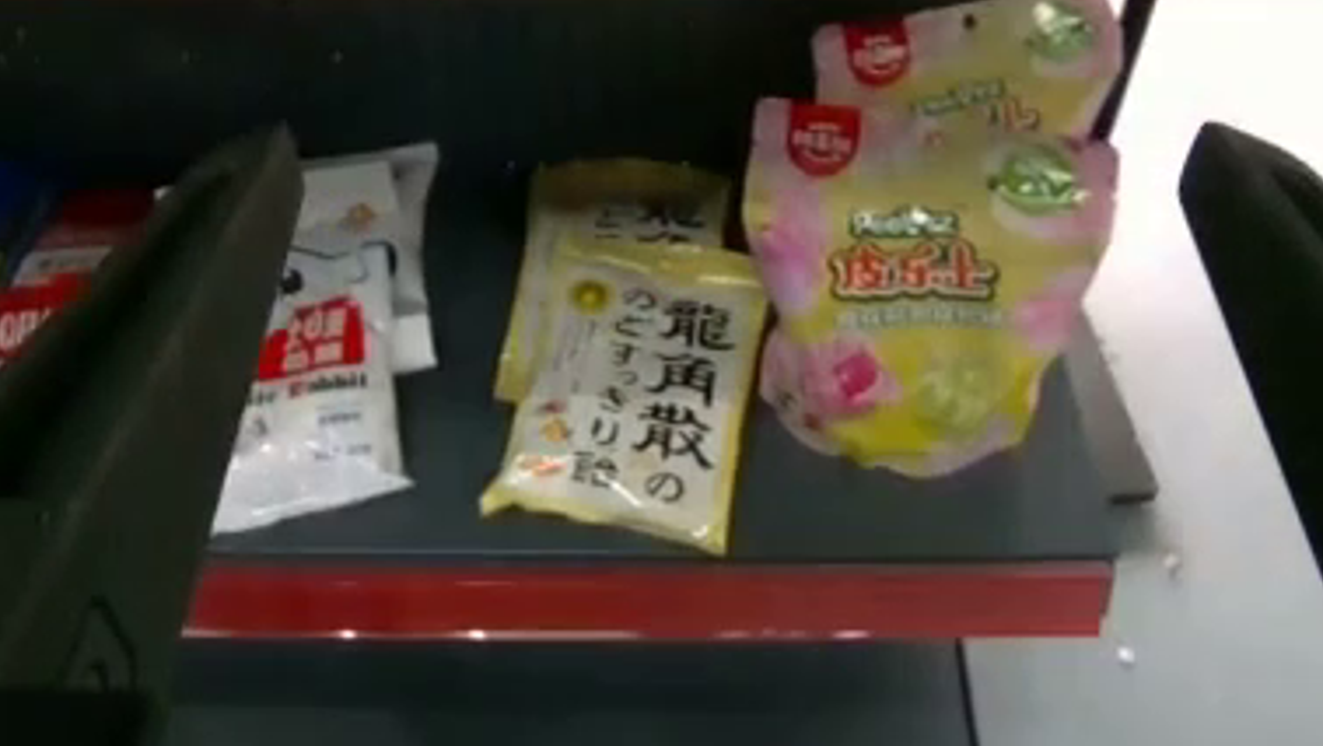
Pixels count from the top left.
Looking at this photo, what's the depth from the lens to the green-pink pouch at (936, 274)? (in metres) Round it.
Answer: 0.57
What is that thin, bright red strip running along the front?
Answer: The shelf's front edge
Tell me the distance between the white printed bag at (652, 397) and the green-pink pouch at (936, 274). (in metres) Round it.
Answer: 0.18
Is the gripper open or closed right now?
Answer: It's open
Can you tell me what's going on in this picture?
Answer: An open dark gripper faces a dark store-style shelf with a red front edge, holding several colorful packaged snacks and sweets.
